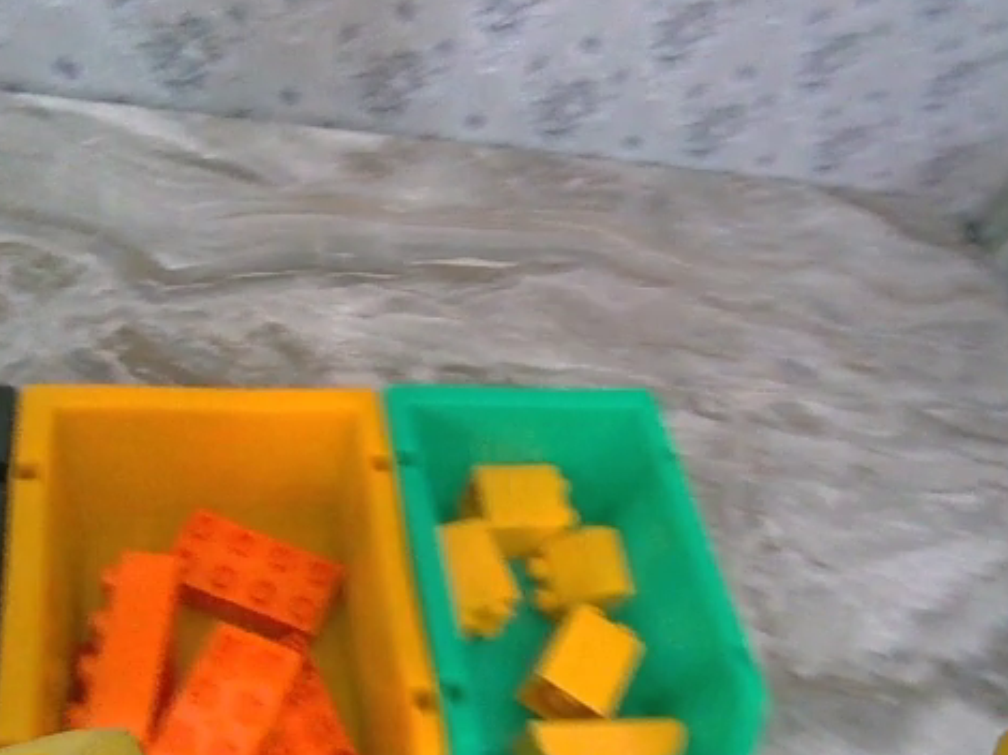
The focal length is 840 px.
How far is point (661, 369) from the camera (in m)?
0.496
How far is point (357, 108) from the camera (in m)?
0.516
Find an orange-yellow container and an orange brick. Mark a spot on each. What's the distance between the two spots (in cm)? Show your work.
Orange-yellow container: at (116, 462), depth ≈ 30.3 cm
Orange brick: at (221, 717), depth ≈ 27.6 cm
Offset across the image ≈ 9.7 cm
Depth offset = 30.3 − 27.6 = 2.7 cm
Straight-line distance = √(offset across the image² + depth offset²) = √(9.7² + 2.7²) = 10.1 cm
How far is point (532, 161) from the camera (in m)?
0.565
